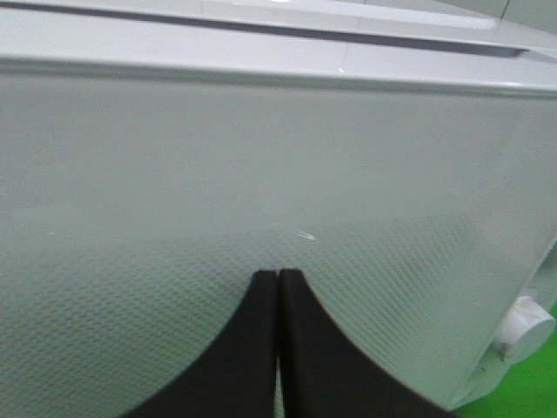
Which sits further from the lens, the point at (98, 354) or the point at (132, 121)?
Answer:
The point at (98, 354) is farther.
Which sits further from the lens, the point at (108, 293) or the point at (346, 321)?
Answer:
The point at (346, 321) is farther.
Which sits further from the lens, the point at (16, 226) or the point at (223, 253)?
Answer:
The point at (223, 253) is farther.
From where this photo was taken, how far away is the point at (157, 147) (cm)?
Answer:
The point at (157, 147) sits about 9.3 cm away.
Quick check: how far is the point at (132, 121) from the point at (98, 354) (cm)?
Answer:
Close to 6.5 cm.
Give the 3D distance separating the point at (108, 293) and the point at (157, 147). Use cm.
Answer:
It's about 4.0 cm.
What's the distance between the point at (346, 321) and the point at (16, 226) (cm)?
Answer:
approx 10.3 cm
